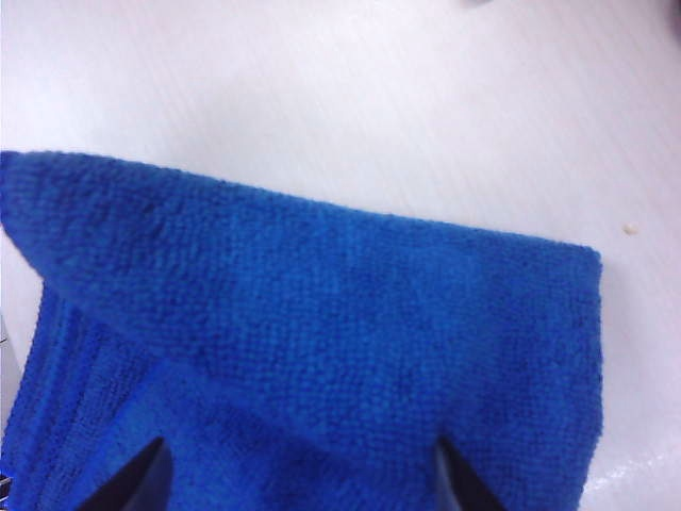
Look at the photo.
> Quick check: how far is the spot at (631,136) from the spot at (220,127) in cm? Return JSON.
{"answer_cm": 13.6}
> Quick check: how far is the spot at (183,363) from the spot at (642,237) in cm? Return JSON.
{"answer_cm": 13.9}
> Quick check: how far is the spot at (296,71) from the spot at (346,38) in cm? Return JSON.
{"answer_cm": 2.1}
> How far away from the viewer does the spot at (220,127) sit in cm? Return JSON.
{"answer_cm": 17.1}
> nearer the camera? the spot at (469,66) or the spot at (183,363)
Return JSON.
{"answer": "spot at (183,363)"}
> How far off is the spot at (642,237) from whoever took this picture in cm? Return JSON.
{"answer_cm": 15.2}
> How far is the spot at (296,71) from me, looking through this camera in cm? Return JSON.
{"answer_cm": 17.0}
> What distance is the spot at (631,136) from the camera at in cm? Return JSON.
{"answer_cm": 15.5}
